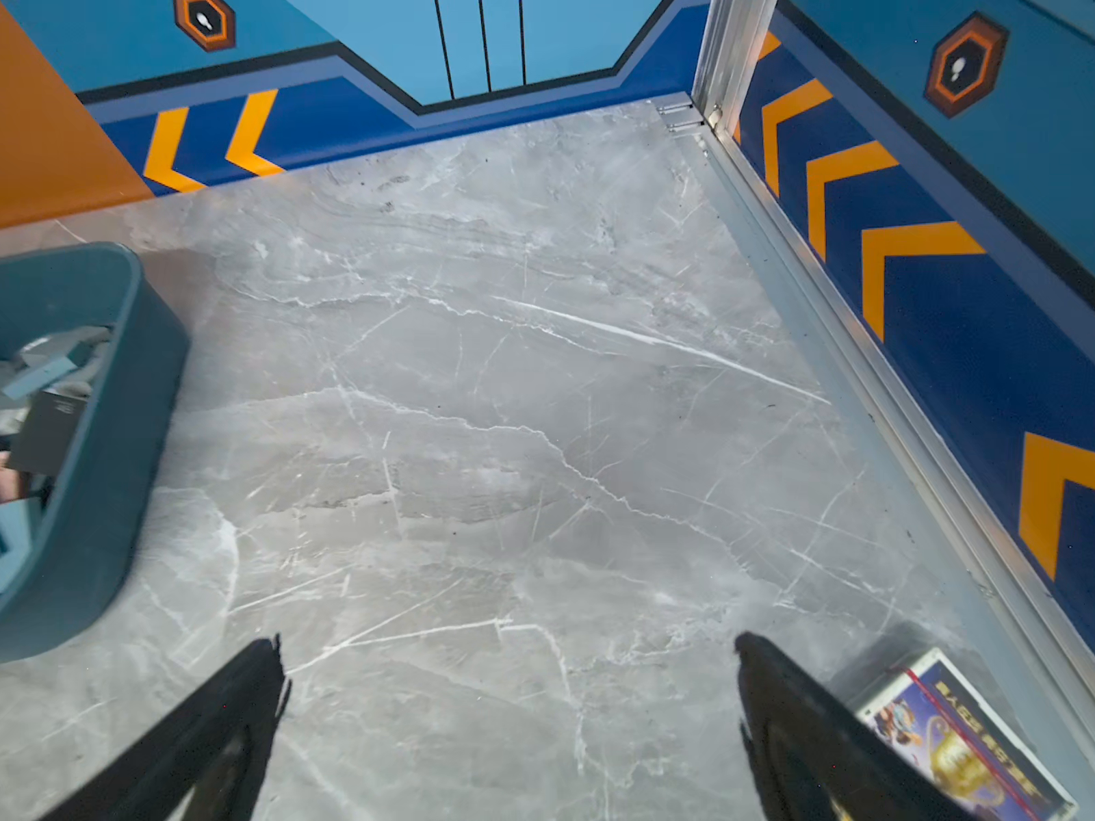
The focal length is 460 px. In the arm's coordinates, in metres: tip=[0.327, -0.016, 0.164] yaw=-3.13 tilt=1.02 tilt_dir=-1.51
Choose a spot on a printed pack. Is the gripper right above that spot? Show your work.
Printed pack: at (961, 747)
Spot straight below the gripper: (538, 688)
Offset right in the picture ≈ 0.172 m
Offset up in the picture ≈ -0.019 m
Picture right, in the arm's axes = (cos(yaw), sin(yaw)) = (cos(-3.13), sin(-3.13)) = (-1.000, -0.012)
Picture up, in the arm's axes = (-sin(yaw), cos(yaw)) = (0.012, -1.000)
Move = offset right · picture right + offset up · picture up = 0.172 · (-1.000, -0.012) + (-0.019) · (0.012, -1.000) = (-0.172, 0.017) m
Goal = tip + move = (0.327, -0.016) + (-0.172, 0.017) = (0.155, 0.001) m
Distance to move = √((-0.172)² + 0.017²) = 0.173 m
Lined up (within 0.02 m)? 0.173 ≥ 0.02, so no
